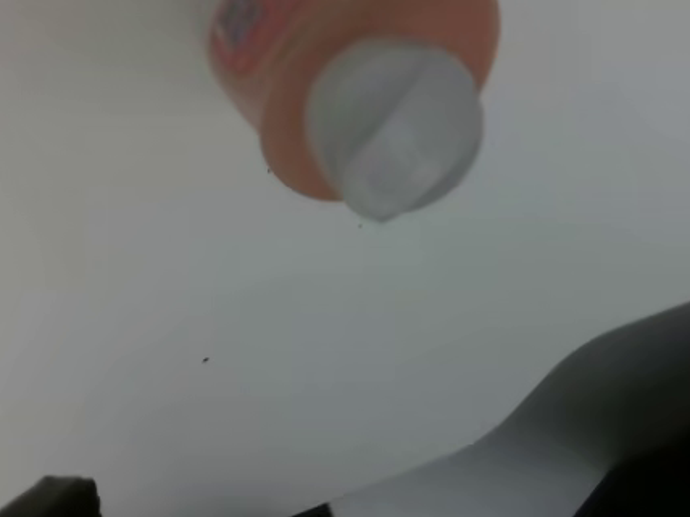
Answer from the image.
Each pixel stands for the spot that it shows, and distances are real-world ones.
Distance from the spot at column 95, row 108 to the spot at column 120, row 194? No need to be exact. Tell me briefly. Somewhere around 23 mm.
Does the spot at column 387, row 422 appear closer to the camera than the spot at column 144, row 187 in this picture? nope
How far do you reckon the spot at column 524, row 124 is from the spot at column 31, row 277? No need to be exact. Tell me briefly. I get 144 mm.
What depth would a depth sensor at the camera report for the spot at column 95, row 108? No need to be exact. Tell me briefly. The depth is 255 mm.
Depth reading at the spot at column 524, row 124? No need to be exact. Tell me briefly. Estimated at 283 mm.
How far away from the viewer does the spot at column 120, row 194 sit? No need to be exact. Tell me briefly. Close to 265 mm.
